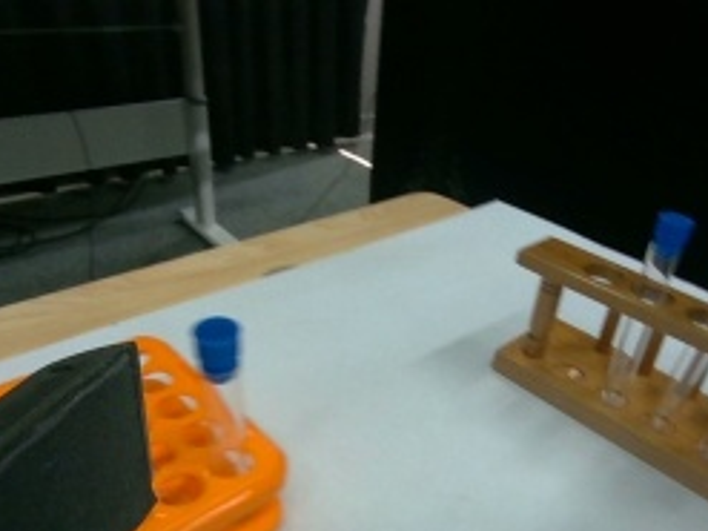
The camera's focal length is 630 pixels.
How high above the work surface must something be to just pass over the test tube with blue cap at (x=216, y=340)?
Its top is 0.116 m up.

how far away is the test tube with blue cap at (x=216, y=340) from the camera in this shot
It's 0.210 m away.

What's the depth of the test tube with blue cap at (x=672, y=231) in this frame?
Around 0.304 m.

